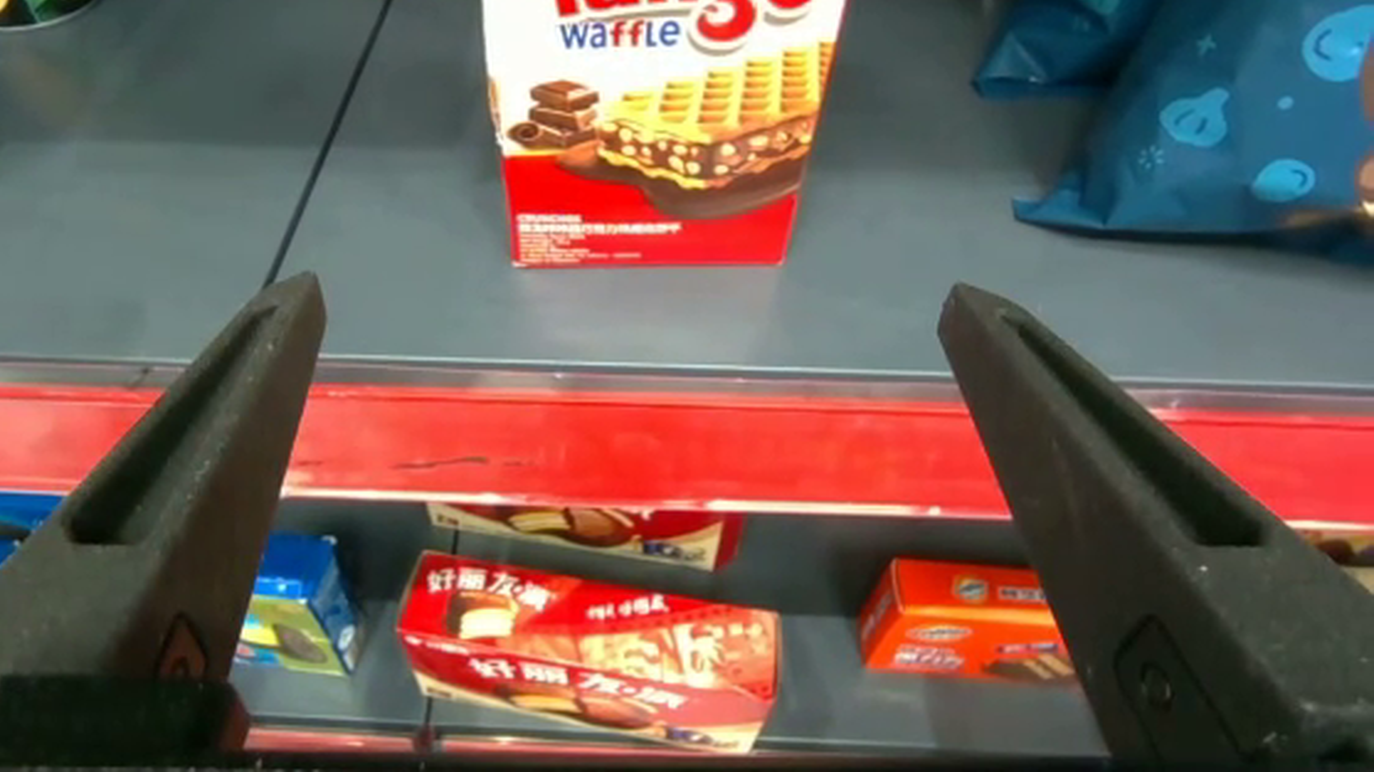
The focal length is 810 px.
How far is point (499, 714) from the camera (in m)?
0.569
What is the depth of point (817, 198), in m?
0.310
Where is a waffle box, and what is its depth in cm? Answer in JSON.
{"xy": [657, 67], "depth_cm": 23.3}
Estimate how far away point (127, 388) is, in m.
0.258
